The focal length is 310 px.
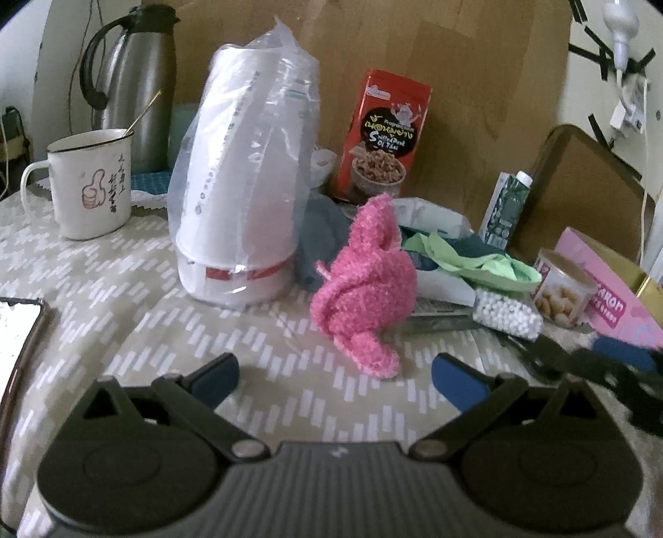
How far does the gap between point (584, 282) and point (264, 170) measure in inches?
12.16

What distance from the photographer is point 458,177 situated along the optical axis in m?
0.448

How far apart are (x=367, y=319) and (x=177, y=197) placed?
0.128 meters

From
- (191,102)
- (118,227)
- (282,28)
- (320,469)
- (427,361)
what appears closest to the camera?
(320,469)

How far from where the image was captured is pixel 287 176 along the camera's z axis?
0.161 m

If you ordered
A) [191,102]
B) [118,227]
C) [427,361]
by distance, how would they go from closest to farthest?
[427,361] < [118,227] < [191,102]

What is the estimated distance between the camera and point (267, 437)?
118 millimetres

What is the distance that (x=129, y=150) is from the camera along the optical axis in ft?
0.659

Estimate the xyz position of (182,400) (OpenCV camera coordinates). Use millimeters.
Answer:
(-44, 33, 74)

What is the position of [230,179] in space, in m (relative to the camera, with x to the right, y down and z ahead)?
(-0.055, -0.053, 0.143)

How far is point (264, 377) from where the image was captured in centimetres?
14.4

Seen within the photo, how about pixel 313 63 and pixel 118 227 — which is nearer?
pixel 313 63

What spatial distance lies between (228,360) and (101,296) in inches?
4.03

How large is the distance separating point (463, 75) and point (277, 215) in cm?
39.9

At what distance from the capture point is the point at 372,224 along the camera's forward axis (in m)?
0.154

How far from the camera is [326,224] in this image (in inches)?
9.77

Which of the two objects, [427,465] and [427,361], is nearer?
[427,465]

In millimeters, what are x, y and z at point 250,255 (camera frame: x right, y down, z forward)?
(-49, -15, 167)

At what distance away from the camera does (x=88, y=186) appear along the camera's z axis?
0.563ft

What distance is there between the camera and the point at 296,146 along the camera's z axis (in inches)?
6.07

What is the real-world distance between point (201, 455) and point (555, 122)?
0.591 metres

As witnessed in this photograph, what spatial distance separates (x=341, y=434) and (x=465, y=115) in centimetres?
46.2

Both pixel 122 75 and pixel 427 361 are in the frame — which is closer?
pixel 427 361
